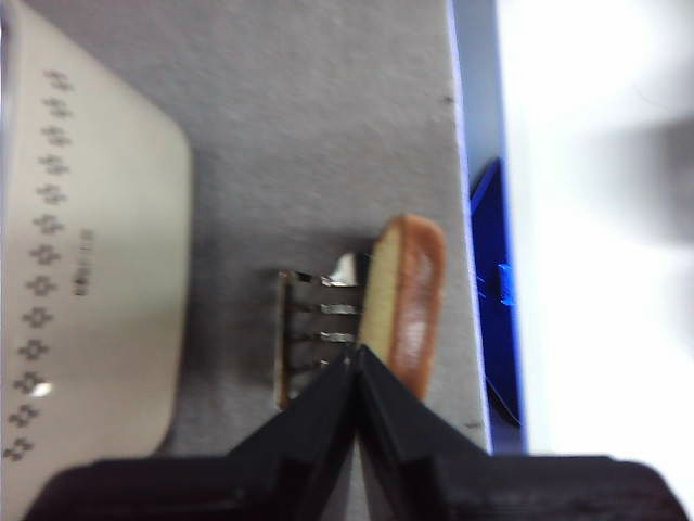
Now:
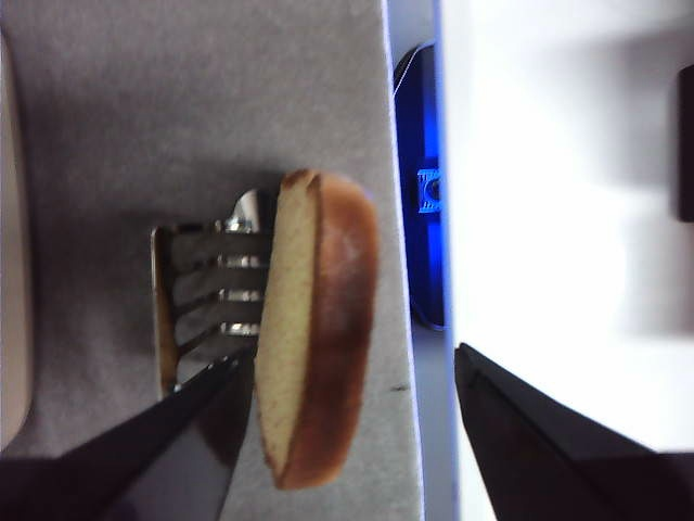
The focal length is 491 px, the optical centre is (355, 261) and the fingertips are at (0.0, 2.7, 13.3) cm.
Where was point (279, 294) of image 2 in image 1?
[373, 299]
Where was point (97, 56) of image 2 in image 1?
[247, 160]
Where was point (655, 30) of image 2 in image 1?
[688, 118]
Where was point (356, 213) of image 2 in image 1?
[429, 236]
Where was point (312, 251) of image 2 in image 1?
[399, 264]
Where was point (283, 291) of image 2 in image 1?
[376, 296]
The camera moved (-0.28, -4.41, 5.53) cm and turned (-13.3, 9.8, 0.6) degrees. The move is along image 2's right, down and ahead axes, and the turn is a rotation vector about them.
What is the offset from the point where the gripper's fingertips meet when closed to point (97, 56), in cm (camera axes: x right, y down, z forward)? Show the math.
Match in image 1: (247, 160)
Lens distortion: small
Corrected for the turn = (247, 160) rotated by (13.3, -9.8, -0.6) degrees = (139, 24)
Shift in x = 139 − 97 = 42 px
Pixels from centre = 139 − 355 = -216 px
Depth = (focal length × move right − pixels from centre × move ahead) / shift = (491 × (-0.28) − (-216) × 5.53) / 42 = (-137.48 − (-1194.48)) / 42 = 1057 / 42 = 25.2 cm
Right of the camera ≈ -13.1 cm
Down from the camera ≈ -10.4 cm
From the fingertips = (right, down, depth) − fingertips = (-13.1, -10.4, 25.2) − (0.0, 2.7, 13.3) = (-13.1, -13.1, 11.9) cm
Is that point where the fingertips would close? no
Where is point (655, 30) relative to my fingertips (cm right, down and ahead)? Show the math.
Match in image 1: (688, 118)
Lens distortion: small
Corrected for the turn = (688, 118) rotated by (13.3, -9.8, -0.6) degrees = (600, 1)
Shift in x = 600 − 655 = -55 px
Pixels from centre = 600 − 355 = 245 px
Depth = (focal length × move right − pixels from centre × move ahead) / shift = (491 × (-0.28) − 245 × 5.53) / (-55) = (-137.48 − 1354.85) / (-55) = -1492.33 / (-55) = 27.1 cm
Right of the camera = (x − centre x) × depth / focal length = (655 − 355) × 27.1 / 491 = 16.6 cm
Down from the camera = (y − centre y) × depth / focal length = (30 − 261) × 27.1 / 491 = -12.7 cm
From the fingertips = (right, down, depth) − fingertips = (16.6, -12.7, 27.1) − (0.0, 2.7, 13.3) = (16.6, -15.4, 13.8) cm
Is that point where the fingertips would close? no
